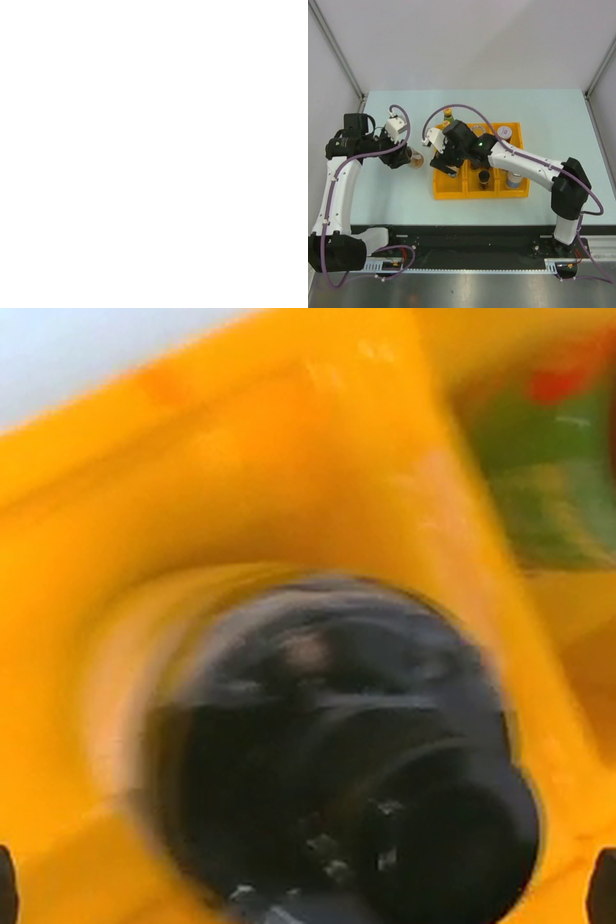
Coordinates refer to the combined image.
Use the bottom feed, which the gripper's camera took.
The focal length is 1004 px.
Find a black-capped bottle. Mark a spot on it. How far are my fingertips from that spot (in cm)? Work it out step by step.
Where the fingertips would meet: at (298, 860), depth ~ 14.9 cm
Black-capped bottle: at (336, 761), depth ~ 12.2 cm
Forward = object depth - fingertip depth = 12.2 - 14.9 = -2.7 cm
Right of the fingertips ~ 0.5 cm
Down from the fingertips ~ -1.5 cm
Distance = sqrt(forward**2 + right**2 + down**2) = sqrt((-2.7)**2 + 0.5**2 + (-1.5)**2) = 3.1 cm
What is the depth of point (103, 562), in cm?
23.6
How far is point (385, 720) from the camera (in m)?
0.123
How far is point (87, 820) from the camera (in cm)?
24.5
